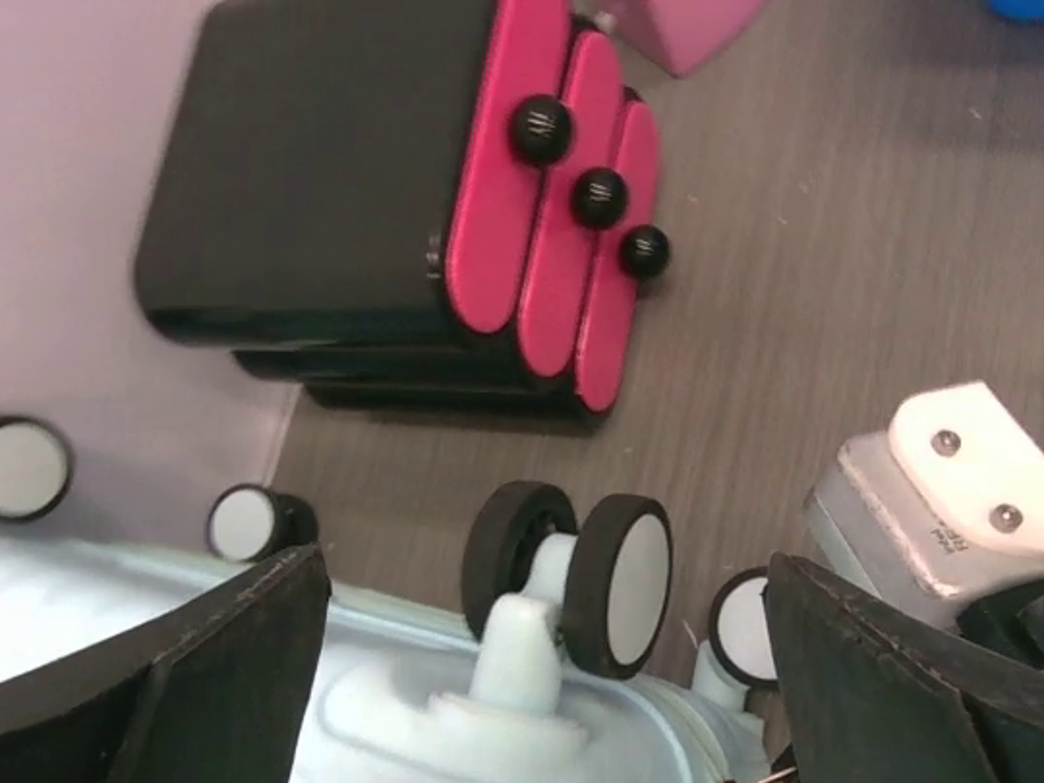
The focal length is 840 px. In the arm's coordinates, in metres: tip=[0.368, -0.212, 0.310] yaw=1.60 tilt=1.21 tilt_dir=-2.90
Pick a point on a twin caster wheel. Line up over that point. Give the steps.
Twin caster wheel: at (2, 453)
Going straight down, the gripper lands at: (844, 658)
Error right in the picture ≈ -0.350 m
Error up in the picture ≈ 0.094 m
Picture right, in the arm's axes = (cos(yaw), sin(yaw)) = (cos(1.60), sin(1.60)) = (-0.029, 1.000)
Picture up, in the arm's axes = (-sin(yaw), cos(yaw)) = (-1.000, -0.029)
Move = error right × picture right + error up × picture up = -0.350 × (-0.029, 1.000) + 0.094 × (-1.000, -0.029) = (-0.084, -0.353) m
New position = tip + move = (0.368, -0.212) + (-0.084, -0.353) = (0.284, -0.565) m
Distance to move = √((-0.084)² + (-0.353)²) = 0.363 m
Lined up to begin with (within 0.02 m)? 0.363 ≥ 0.02, so no
